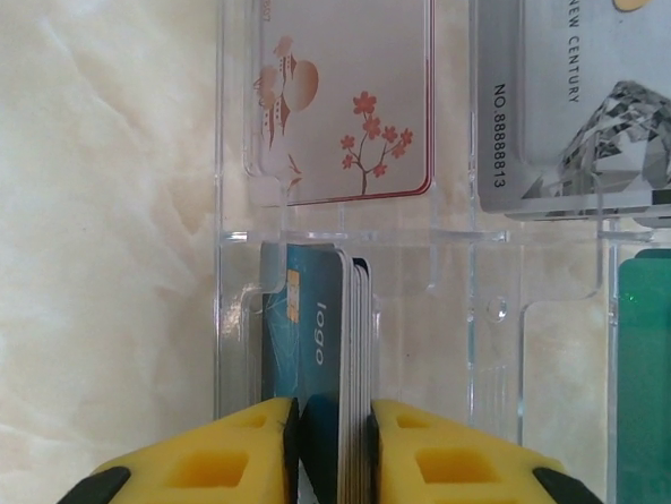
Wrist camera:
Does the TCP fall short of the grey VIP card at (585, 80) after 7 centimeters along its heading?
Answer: no
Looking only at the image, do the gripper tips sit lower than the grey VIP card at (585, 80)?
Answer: Yes.
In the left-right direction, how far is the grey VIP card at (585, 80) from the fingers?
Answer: Approximately 0.069 meters right.
